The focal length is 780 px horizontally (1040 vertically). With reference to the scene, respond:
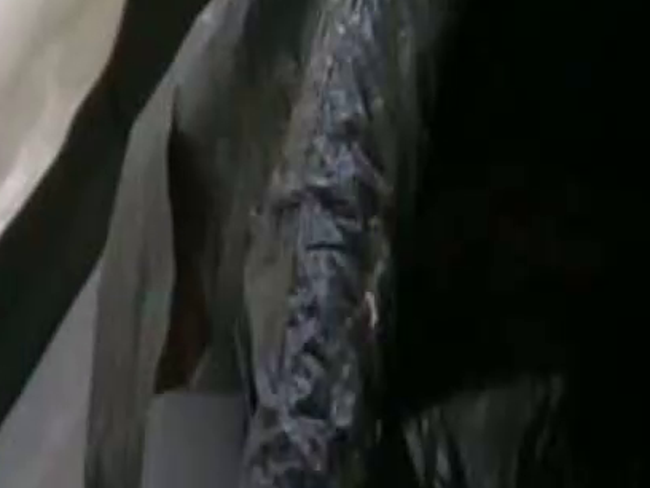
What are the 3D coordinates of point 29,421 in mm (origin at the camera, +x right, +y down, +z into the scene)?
(-163, 73, 411)

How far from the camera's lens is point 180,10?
0.602 metres

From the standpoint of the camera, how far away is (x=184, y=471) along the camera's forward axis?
0.362 ft

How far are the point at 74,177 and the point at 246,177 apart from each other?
35.8 centimetres

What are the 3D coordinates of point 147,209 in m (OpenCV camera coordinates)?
(-0.036, -0.005, 0.158)

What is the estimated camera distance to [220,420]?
0.379 ft

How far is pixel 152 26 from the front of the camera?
1.834 ft

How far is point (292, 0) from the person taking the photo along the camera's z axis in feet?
0.449

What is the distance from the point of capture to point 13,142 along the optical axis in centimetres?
35.4

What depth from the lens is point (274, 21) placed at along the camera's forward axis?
139mm

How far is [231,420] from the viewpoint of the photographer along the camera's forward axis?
11.5 cm

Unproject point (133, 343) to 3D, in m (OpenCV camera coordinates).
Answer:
(-0.039, 0.015, 0.155)

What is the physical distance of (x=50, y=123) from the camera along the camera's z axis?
0.386 m
